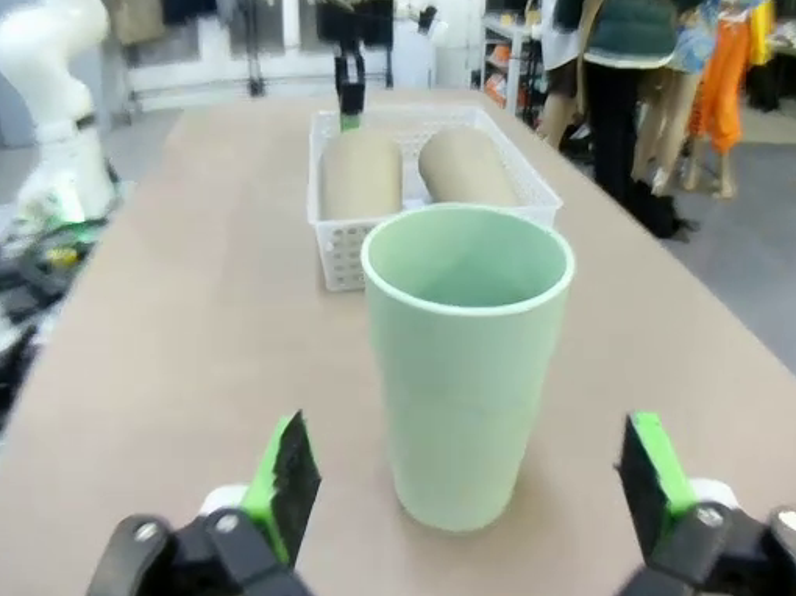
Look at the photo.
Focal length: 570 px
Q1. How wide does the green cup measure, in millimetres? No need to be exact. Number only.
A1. 72

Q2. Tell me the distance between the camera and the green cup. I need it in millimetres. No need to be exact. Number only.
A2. 208

